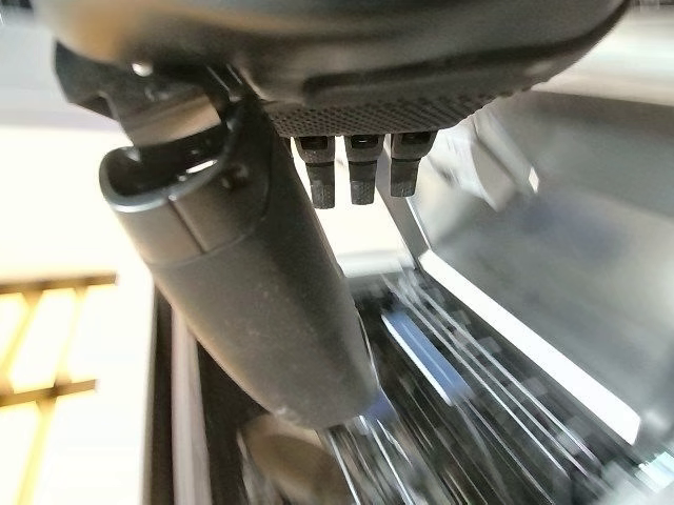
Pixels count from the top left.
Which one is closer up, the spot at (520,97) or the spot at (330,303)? the spot at (330,303)
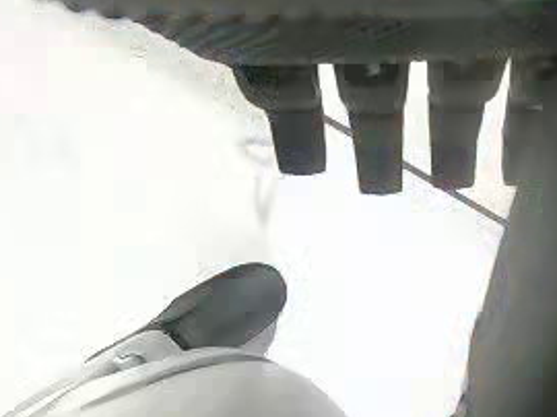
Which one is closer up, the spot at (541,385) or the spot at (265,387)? the spot at (541,385)
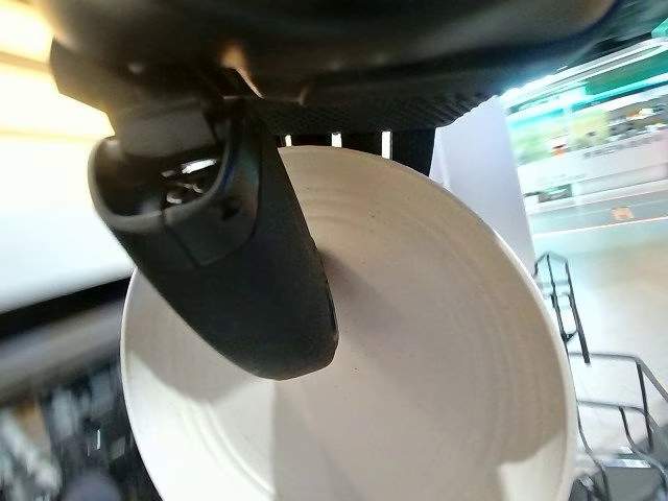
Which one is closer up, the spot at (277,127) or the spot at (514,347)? the spot at (277,127)
